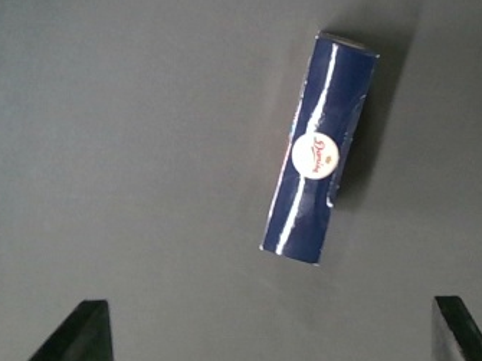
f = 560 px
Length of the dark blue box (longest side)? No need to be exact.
Around 15 cm, longest side.
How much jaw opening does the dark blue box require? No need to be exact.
Just about 4 cm.
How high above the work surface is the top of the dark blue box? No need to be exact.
Its top is 13 cm up.
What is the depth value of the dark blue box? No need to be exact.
Around 35 cm.
